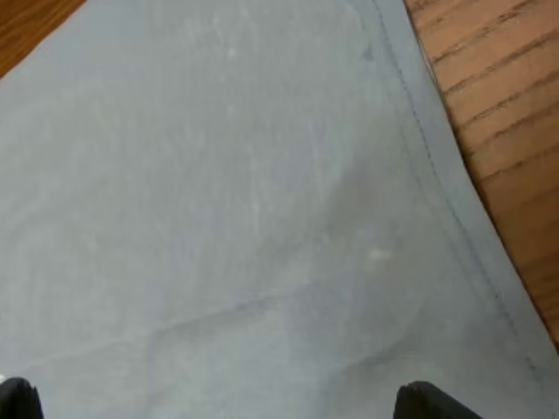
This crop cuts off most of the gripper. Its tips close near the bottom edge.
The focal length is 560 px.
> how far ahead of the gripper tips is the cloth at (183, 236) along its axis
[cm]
13.8 centimeters ahead.
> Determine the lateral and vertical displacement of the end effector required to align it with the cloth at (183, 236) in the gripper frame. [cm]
It's 1.4 centimeters left and 3.9 centimeters down.
